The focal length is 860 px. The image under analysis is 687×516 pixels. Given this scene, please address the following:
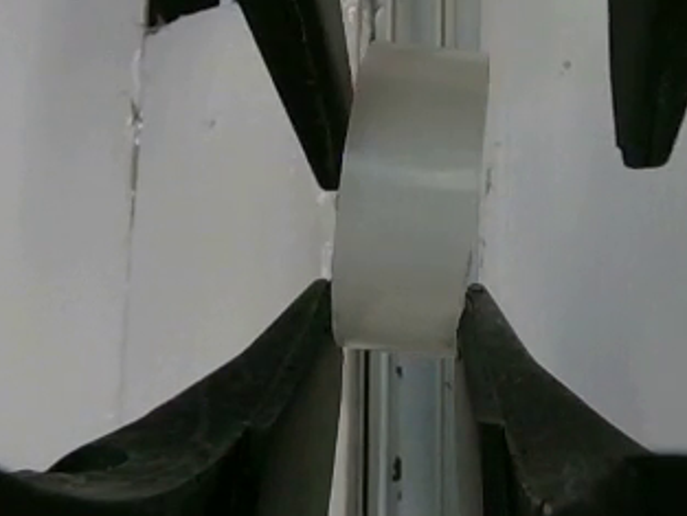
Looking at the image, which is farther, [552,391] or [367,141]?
[367,141]

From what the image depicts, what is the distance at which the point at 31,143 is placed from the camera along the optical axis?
569 millimetres

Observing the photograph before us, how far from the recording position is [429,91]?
12.7 centimetres

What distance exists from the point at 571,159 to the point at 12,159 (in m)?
0.367

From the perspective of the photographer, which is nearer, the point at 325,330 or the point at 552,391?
the point at 552,391

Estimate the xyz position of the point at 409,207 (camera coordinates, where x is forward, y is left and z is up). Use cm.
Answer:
(12.2, -1.0, 0.7)

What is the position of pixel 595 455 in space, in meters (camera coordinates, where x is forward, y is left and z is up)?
(0.076, -0.023, -0.018)

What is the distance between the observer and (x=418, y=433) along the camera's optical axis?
43.3cm

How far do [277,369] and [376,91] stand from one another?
1.82 inches

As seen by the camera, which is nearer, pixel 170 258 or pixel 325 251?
pixel 325 251

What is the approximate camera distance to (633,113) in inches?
4.73

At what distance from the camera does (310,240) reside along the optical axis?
18.05 inches

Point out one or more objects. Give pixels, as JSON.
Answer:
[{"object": "white tape ring", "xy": [407, 198]}]

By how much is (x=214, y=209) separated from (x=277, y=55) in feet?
1.267

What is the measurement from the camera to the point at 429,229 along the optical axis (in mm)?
122

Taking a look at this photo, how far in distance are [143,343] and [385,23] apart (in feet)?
0.745

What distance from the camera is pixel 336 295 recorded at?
129mm

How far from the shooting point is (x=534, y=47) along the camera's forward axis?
0.412 meters
